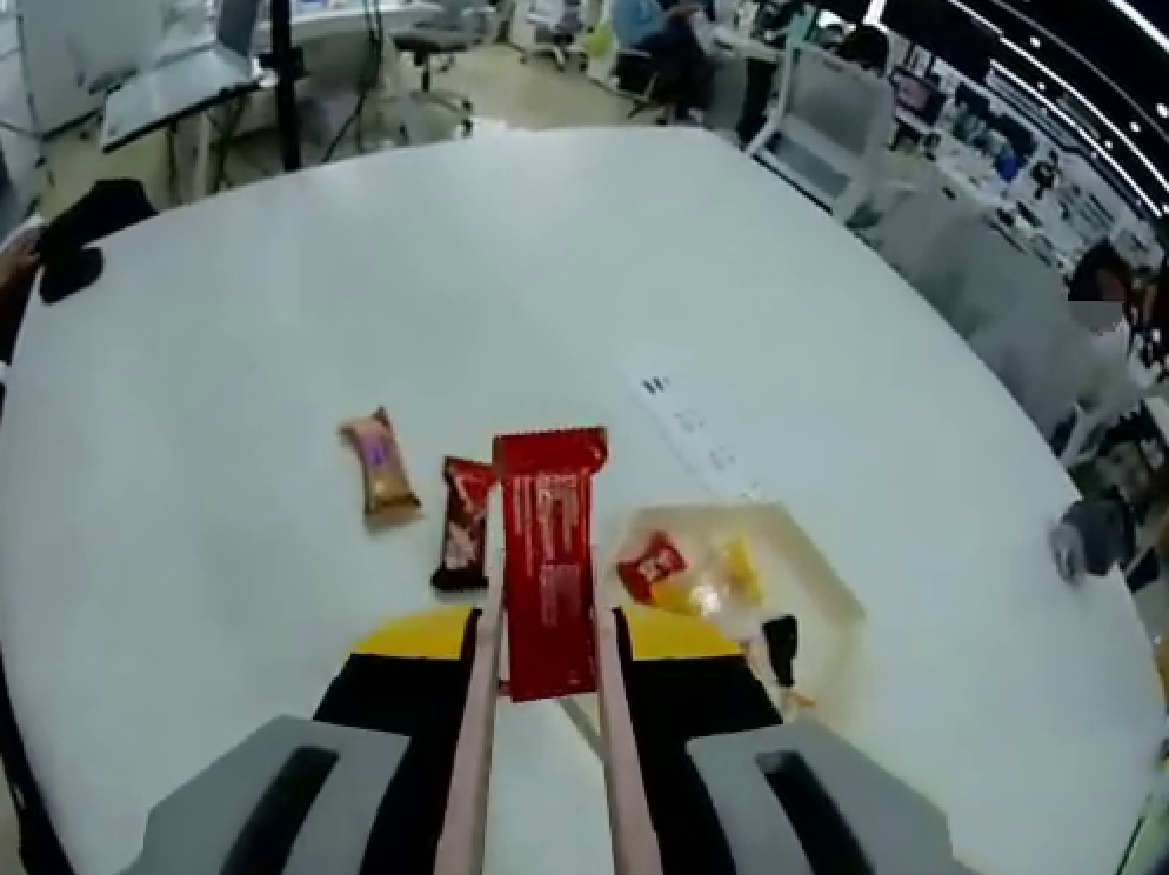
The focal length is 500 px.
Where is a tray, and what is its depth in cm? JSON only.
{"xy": [822, 608], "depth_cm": 28.8}
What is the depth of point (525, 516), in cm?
14.2
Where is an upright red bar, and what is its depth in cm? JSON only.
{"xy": [549, 560], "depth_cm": 13.7}
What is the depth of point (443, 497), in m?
0.32
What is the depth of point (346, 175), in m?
0.56
